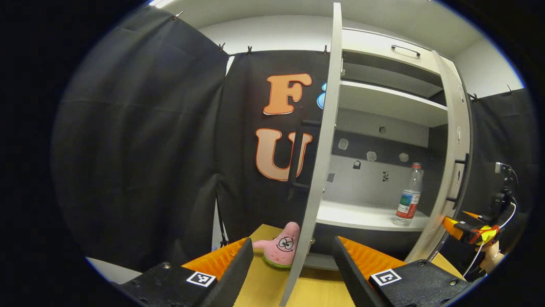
Q1. distance from point x=272, y=101 to the pink starfish plush toy at x=282, y=248? Report lengths in centimeters.
A1. 87.4

Q2. What's the camera's distance to the pink starfish plush toy at x=282, y=248? Report lengths in centimeters.
A2. 51.6

Q3. Estimate the true distance between point x=359, y=45 and point x=291, y=150. Report lengths in centimeters.
A3. 68.1

Q4. Of point x=323, y=262 and point x=272, y=101, which sits deeper in the scene?
A4. point x=272, y=101

Q5. In this picture, how far from the camera is point x=262, y=253? Report lengths in centimeters.
A5. 61.4

Q6. From the camera, how far is point x=306, y=67? Report lengths in centimeters.
A6. 91.8

Q7. Report the depth value at point x=363, y=112. Report lengths in centimeters.
A7. 63.2

Q8. Point x=262, y=253 and point x=306, y=67: distance? Report lengths in centimeters.
A8. 121.8

